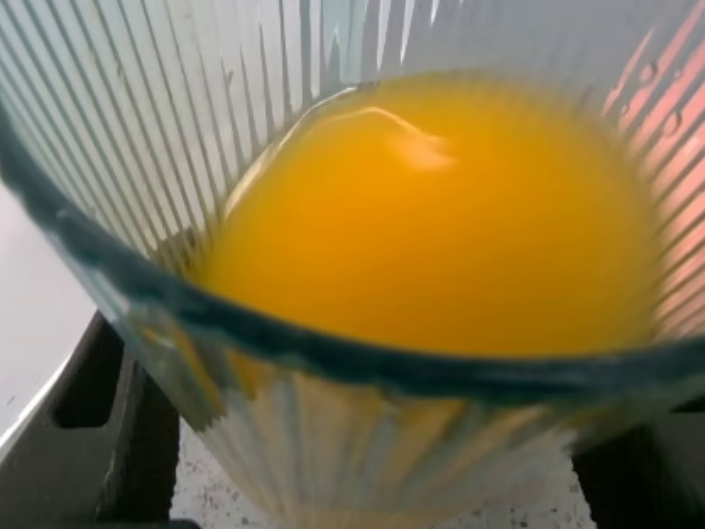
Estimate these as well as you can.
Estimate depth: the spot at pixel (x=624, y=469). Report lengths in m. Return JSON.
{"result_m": 0.080}
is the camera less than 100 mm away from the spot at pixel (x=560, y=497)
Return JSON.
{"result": false}
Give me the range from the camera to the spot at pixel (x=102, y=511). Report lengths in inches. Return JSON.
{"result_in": 2.6}
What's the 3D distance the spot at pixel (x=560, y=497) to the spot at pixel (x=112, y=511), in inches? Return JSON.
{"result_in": 7.0}
